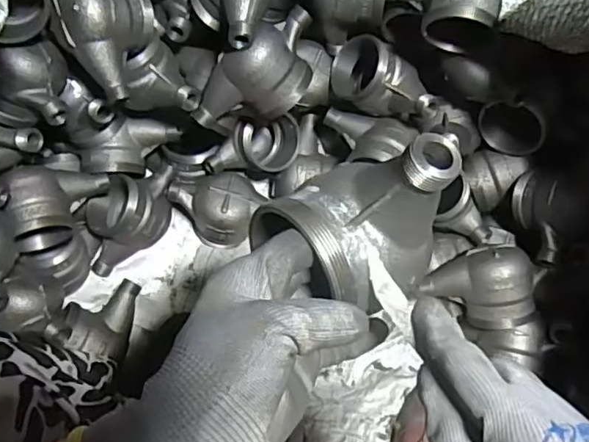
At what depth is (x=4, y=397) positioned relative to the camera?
0.289 metres

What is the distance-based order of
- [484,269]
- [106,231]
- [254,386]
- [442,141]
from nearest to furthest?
[254,386] < [442,141] < [484,269] < [106,231]

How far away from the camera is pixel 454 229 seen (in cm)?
71.3

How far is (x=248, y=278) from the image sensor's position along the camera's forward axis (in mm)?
269

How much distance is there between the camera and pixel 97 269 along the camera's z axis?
0.763 meters

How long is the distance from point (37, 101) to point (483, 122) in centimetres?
49.4

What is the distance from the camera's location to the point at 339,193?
11.75 inches

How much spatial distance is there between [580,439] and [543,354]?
459 mm

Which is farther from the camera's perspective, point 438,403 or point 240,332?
point 438,403

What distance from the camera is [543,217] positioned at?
63.6 centimetres

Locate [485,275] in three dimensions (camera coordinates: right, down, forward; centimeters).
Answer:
(21.1, 6.0, 63.9)

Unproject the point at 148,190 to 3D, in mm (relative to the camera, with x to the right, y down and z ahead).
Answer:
(-184, -39, 727)

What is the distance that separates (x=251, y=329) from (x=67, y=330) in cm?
44.2

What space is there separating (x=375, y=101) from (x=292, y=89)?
0.365 feet

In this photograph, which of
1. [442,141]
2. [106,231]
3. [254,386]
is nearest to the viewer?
[254,386]

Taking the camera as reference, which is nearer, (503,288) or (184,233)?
(503,288)

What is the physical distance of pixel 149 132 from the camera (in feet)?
2.374

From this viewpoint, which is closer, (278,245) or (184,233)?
(278,245)

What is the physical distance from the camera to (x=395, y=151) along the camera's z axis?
0.673 metres

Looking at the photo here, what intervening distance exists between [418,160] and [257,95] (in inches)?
14.71

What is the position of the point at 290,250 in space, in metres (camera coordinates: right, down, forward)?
(-0.002, 0.014, 0.280)

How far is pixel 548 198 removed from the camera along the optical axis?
629 millimetres

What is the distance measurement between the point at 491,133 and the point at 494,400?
49.8cm
